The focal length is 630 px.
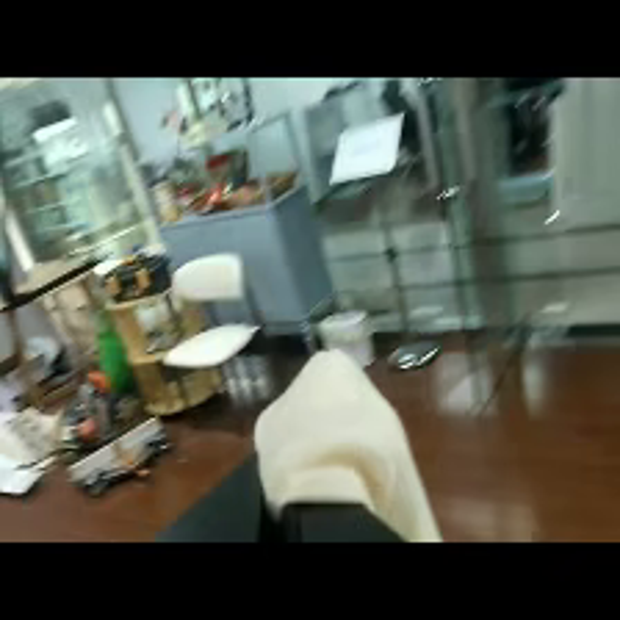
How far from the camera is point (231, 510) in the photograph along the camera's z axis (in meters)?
0.15

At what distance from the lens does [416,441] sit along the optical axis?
8.298ft
